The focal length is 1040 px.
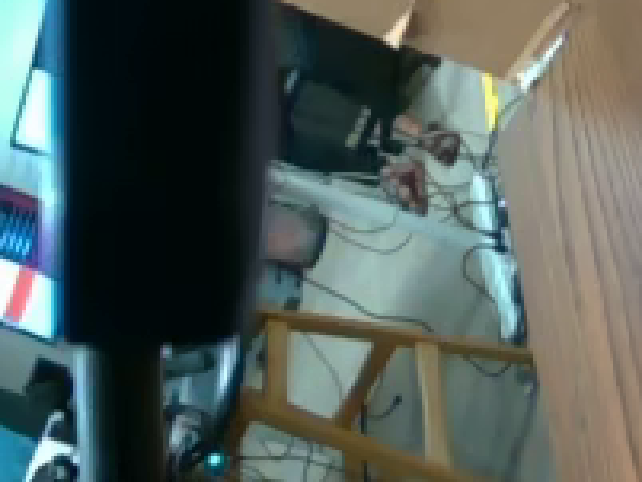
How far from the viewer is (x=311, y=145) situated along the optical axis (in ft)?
11.596

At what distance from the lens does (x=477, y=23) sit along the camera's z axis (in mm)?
782

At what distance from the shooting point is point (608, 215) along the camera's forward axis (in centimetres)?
64.7

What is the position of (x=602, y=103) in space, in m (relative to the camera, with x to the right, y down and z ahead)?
(0.176, -0.089, 0.692)

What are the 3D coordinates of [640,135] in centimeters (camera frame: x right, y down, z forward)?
(18.3, -6.3, 63.7)

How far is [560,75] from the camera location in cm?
76.8

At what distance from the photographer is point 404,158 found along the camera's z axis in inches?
140.00

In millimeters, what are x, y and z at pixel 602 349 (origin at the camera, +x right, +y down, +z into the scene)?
(151, 58, 608)

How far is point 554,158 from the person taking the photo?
73.2 cm

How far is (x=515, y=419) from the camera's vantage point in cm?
243.9

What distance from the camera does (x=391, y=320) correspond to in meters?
3.534

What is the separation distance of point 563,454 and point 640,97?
215 mm

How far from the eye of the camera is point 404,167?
3549mm
